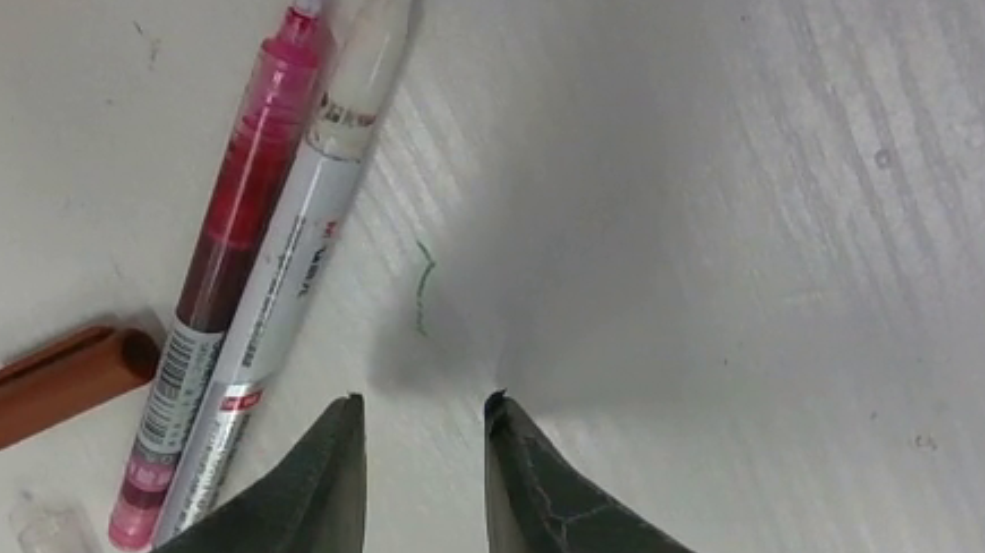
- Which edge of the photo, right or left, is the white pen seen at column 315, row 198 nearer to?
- left
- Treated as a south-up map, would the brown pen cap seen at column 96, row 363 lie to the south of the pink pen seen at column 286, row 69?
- no
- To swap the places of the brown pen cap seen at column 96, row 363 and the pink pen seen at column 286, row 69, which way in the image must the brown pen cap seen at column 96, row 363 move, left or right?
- right
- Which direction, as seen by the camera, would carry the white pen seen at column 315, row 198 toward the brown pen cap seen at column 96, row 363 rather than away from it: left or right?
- left
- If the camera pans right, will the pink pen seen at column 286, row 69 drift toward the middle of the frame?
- no
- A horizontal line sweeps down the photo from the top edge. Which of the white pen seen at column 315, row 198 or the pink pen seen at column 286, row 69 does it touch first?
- the pink pen
